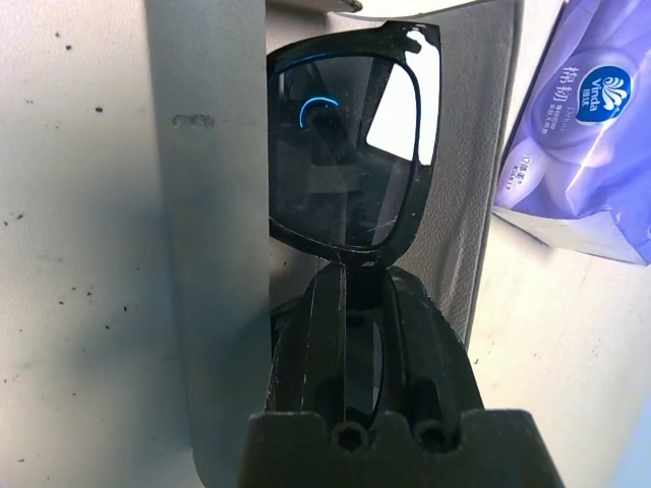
**Question:** Give a pixel on the black sunglasses, and its distance along the optical axis in m.
**Answer:** [351, 151], 0.111 meters

**Question:** Find the depth of the point at [125, 388]. Give it in m.
**Answer:** Estimated at 0.122 meters.

**Question:** What's the distance to the point at [592, 114] from the camera position, in m?
**Answer:** Approximately 0.183 meters.

